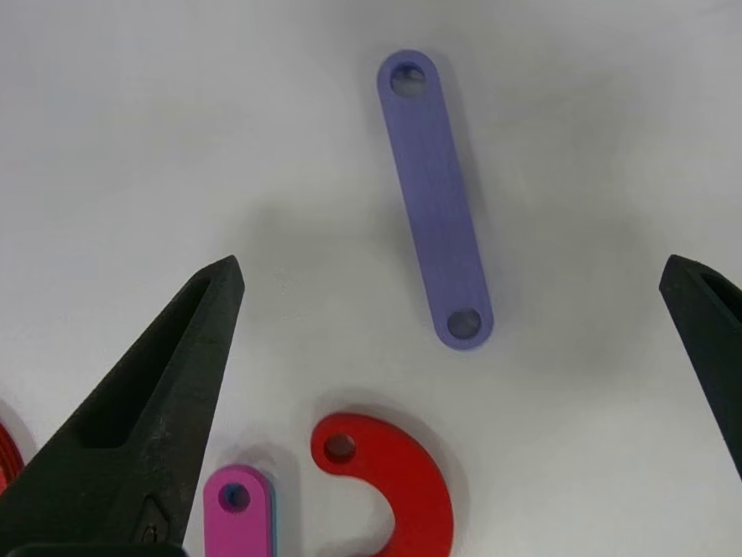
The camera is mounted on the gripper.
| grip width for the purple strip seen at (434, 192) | 2 centimetres |
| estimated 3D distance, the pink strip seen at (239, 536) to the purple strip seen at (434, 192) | 12 centimetres |
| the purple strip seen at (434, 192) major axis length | 9 centimetres |
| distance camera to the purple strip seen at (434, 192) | 16 centimetres |
